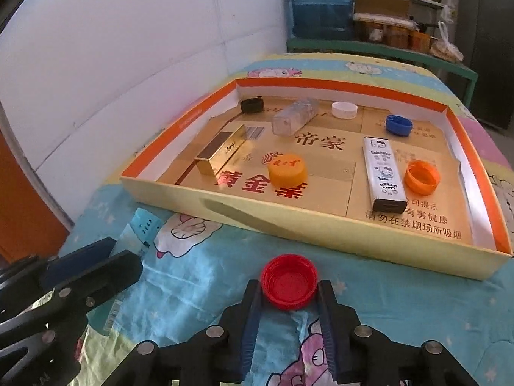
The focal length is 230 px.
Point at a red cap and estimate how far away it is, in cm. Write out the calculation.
Position in the image: (290, 286)
Edges: (260, 282), (317, 282)
Size in the image = 317 - 260 = 57 px
True size ≈ 3.1 cm
Depth = focal length * true size / size in the image = 230 * 3.1 / 57 = 12.5 cm
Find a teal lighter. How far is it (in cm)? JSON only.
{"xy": [138, 240], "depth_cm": 11.5}
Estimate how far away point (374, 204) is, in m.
0.155
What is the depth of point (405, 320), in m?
0.112
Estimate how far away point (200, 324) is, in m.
0.118
